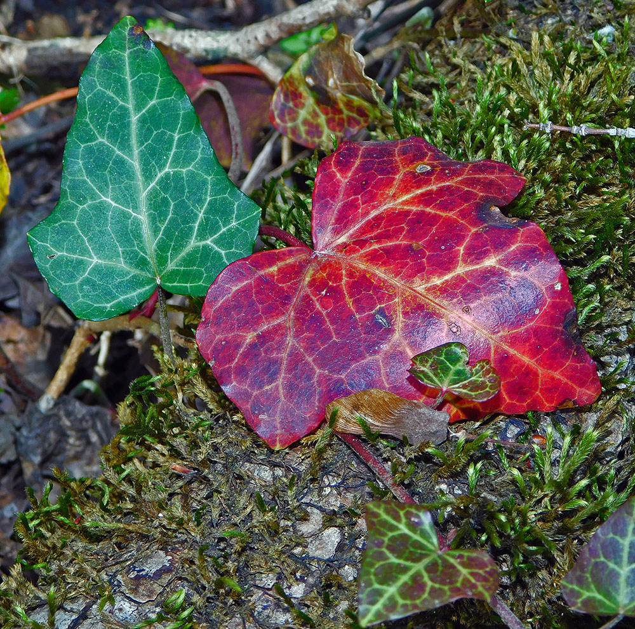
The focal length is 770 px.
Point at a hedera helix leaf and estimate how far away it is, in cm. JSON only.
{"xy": [396, 297], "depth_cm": 12.8}
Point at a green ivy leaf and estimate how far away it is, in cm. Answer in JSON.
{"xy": [137, 190], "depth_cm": 13.4}
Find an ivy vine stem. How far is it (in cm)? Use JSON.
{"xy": [165, 326], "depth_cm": 14.2}
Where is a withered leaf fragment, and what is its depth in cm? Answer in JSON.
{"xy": [390, 417], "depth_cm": 12.3}
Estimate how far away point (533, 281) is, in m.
0.124
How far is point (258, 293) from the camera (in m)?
0.130
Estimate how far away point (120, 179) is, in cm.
13.4
